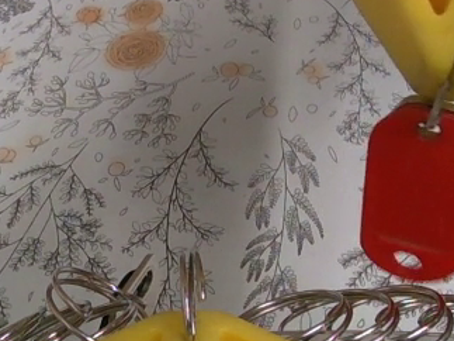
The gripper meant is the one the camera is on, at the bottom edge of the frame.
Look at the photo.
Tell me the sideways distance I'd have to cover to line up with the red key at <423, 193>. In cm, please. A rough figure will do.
Right 4 centimetres
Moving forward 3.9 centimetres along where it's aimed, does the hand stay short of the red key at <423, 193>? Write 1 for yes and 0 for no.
0
